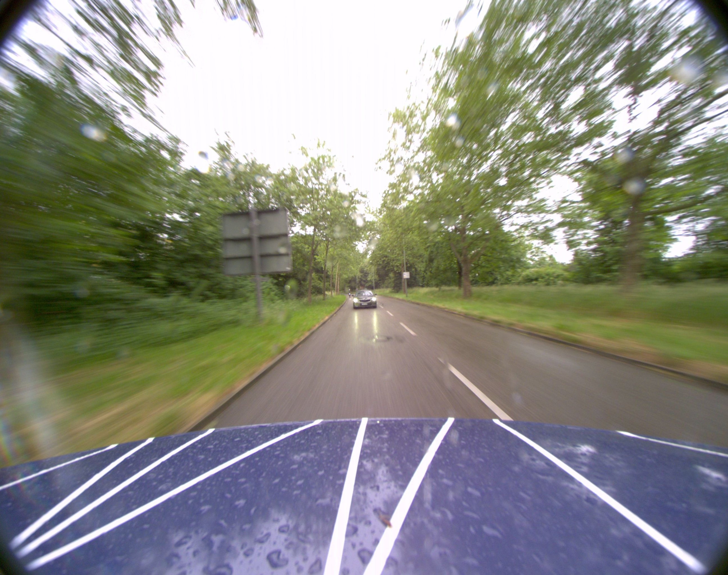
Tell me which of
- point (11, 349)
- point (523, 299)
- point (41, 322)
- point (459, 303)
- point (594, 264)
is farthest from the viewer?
point (594, 264)

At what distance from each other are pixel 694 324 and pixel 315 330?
432 inches

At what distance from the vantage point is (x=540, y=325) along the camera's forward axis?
27.5 ft

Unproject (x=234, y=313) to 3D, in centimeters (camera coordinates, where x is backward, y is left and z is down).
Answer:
(-1114, 572, 101)

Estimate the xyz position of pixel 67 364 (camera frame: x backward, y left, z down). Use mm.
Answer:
(-4610, 5370, 1324)

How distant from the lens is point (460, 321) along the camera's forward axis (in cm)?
1226

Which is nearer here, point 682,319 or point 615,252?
point 682,319

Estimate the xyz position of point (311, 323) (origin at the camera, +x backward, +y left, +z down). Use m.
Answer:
(-11.23, 2.39, 1.44)

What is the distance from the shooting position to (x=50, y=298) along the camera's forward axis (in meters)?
6.14

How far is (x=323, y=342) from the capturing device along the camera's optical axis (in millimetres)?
8278

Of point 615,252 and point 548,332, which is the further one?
point 615,252

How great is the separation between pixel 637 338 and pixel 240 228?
41.2 ft

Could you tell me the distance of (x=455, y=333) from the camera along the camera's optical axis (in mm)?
9284

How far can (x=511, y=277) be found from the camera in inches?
1737

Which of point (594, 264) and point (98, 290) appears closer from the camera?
point (98, 290)

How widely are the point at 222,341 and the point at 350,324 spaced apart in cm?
592

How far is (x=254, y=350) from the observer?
20.0 ft

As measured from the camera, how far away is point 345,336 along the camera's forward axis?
924 centimetres

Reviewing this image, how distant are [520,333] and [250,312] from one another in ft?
35.9

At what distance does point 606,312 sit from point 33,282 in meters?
16.3

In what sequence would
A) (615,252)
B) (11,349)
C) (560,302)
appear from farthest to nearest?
(615,252) → (560,302) → (11,349)

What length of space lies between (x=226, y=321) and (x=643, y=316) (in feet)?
45.2

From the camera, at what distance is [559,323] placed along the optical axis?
8532 millimetres
